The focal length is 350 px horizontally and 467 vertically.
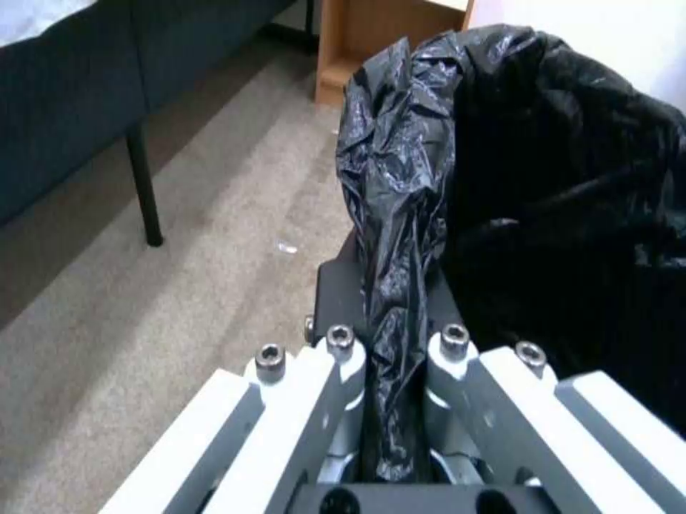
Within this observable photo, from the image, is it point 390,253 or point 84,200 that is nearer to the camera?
point 390,253

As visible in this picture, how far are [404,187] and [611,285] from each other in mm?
159

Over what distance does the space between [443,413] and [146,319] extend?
55.3 centimetres

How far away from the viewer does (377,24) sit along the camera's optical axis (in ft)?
3.96

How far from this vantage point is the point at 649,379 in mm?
190

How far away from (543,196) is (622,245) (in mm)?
46

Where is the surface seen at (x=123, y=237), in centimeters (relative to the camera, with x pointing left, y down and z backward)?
(39.4, -2.6, -63.0)

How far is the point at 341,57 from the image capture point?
1.18m

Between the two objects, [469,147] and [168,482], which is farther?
[469,147]

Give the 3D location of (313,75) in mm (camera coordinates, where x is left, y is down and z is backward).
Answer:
(98, -473, -1216)

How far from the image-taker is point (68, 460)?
40.7 centimetres

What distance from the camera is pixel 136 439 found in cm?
43.1

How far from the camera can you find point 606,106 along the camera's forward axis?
0.535 feet

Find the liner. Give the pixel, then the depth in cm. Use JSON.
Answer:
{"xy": [396, 235], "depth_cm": 10.2}

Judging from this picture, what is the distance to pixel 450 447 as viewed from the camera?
0.09m

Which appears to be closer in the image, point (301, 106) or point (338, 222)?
point (338, 222)

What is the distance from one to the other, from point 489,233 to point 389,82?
10.3cm

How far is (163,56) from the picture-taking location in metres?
0.52
